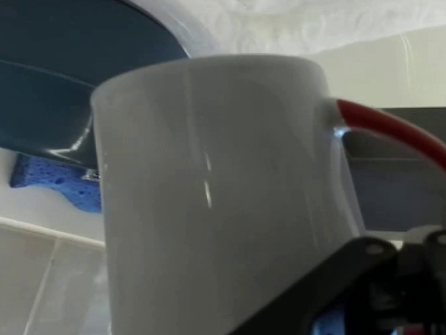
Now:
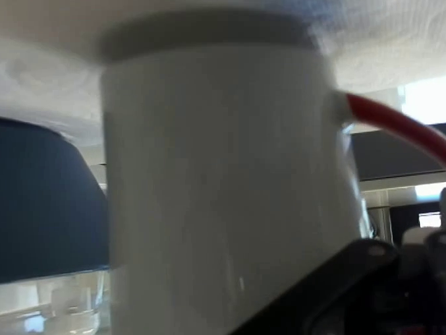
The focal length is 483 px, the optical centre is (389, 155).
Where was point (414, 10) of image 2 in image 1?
out of view
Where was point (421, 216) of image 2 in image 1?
out of view
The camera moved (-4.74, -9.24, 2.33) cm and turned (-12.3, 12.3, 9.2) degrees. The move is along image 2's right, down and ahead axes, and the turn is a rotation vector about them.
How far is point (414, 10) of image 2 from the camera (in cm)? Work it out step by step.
Match in image 1: out of view, so can't triangulate
Estimated depth ≈ 13.6 cm
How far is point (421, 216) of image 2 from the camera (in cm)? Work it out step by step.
Match in image 1: out of view, so can't triangulate
Estimated depth ≈ 171.7 cm
